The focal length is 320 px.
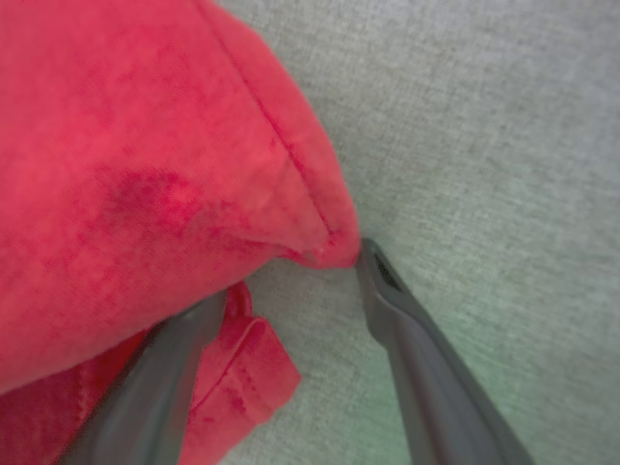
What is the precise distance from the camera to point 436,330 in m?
0.072

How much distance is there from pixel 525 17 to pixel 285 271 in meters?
0.091

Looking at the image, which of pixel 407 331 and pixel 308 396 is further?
pixel 308 396

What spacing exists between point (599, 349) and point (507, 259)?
0.036m

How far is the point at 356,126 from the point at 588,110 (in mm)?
59

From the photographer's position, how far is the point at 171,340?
67 millimetres

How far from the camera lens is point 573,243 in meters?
0.085

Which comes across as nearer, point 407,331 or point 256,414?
point 407,331

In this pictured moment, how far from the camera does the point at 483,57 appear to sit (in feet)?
0.269

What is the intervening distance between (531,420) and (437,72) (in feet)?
0.324

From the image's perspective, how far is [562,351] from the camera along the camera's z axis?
0.286 ft

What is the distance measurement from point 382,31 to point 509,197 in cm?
5.4

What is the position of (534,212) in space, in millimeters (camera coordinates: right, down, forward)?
(58, -5, 84)

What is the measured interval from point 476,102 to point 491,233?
0.112 feet

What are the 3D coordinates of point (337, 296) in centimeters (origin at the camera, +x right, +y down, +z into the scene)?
(0.7, 1.8, 9.0)

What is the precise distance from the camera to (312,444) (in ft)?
0.310

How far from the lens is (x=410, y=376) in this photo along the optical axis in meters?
0.067

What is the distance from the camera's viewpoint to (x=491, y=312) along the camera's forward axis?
87 mm

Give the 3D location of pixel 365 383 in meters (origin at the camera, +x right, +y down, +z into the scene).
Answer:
(0.015, 0.043, 0.091)

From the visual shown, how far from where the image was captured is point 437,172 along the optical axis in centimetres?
8.4
